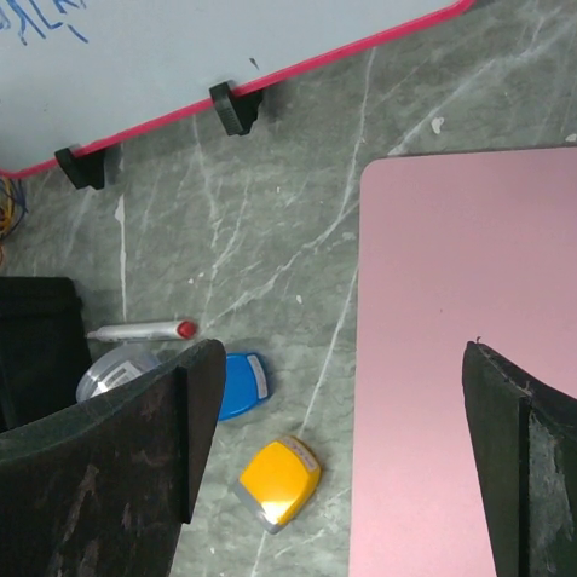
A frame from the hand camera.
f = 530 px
If only the left half of the picture were kept, would the part of the black plastic bin @ (1, 319) be cropped out?
=> No.
Taking x to grow rightward, would the offset dx = x_object - x_centre for the black plastic bin @ (1, 319) be positive or negative?
=> Negative.
